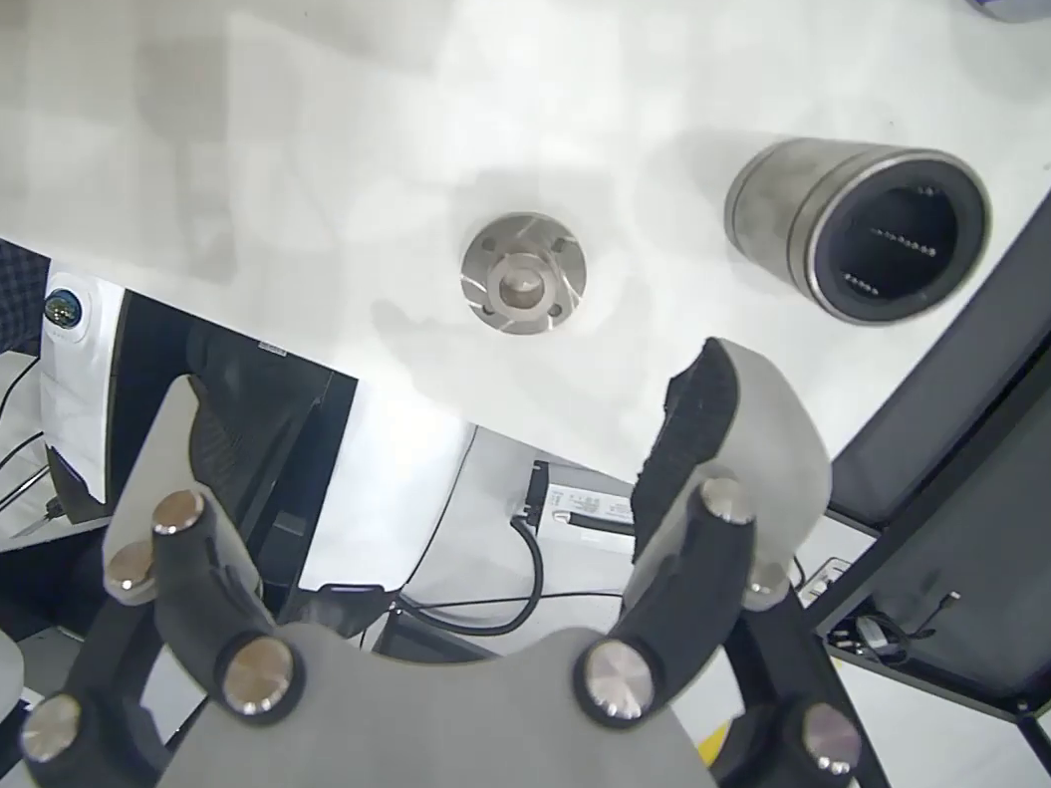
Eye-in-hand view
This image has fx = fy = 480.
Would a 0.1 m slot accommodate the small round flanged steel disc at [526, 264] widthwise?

Yes.

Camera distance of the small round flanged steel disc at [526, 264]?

20.8 cm.

